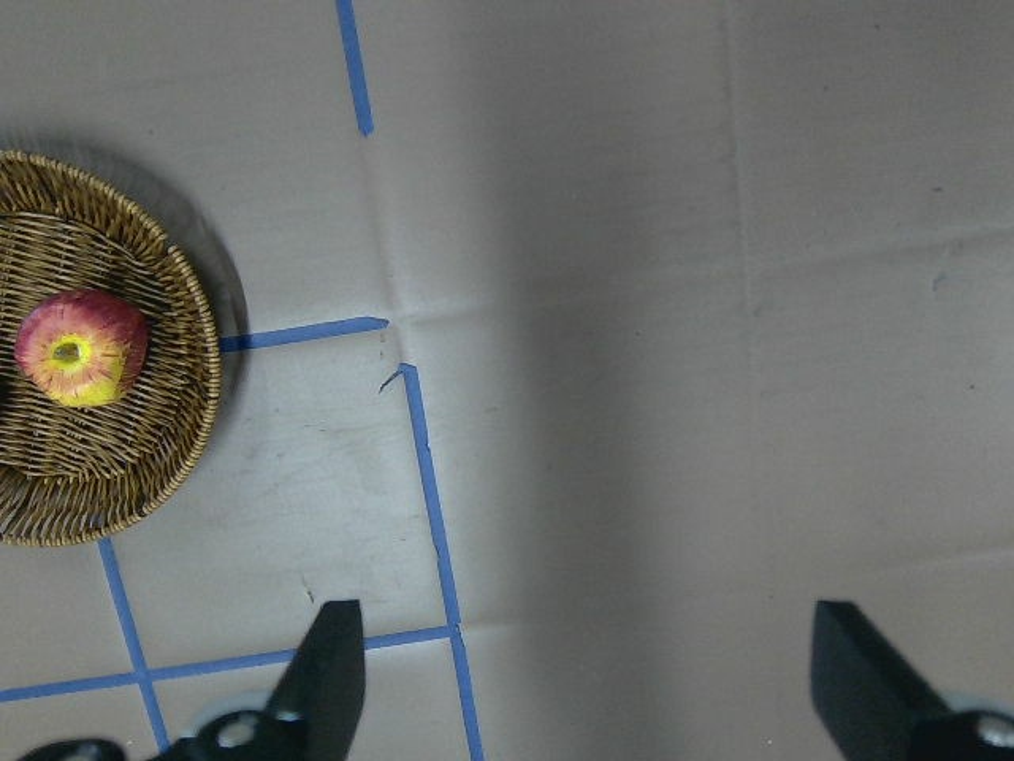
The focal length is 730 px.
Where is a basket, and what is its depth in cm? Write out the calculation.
Location: (86, 471)
Edge pixels: (110, 186), (110, 533)
Span in the image = 533 - 186 = 347 px
Physical span: about 21.9 cm
Depth = focal length * physical span / span in the image = 730 * 21.9 / 347 = 46.1 cm
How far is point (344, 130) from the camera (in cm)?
46.7
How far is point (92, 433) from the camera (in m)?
0.49
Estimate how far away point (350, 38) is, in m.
0.46
